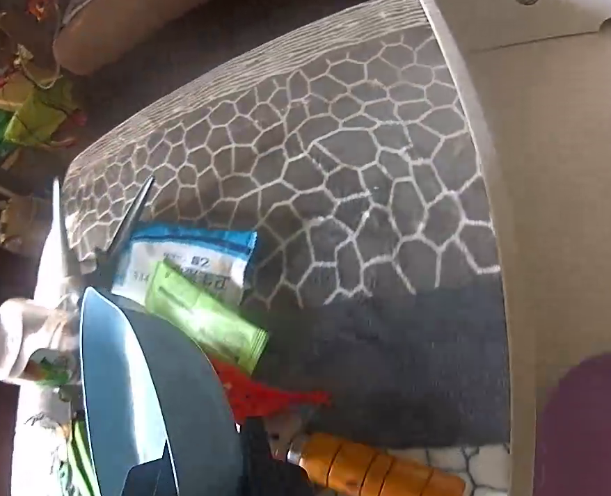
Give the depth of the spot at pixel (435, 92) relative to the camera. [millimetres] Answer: 323
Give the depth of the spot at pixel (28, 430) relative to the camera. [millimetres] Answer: 389
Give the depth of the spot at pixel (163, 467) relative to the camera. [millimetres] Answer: 90
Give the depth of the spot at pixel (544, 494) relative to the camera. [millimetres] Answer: 163
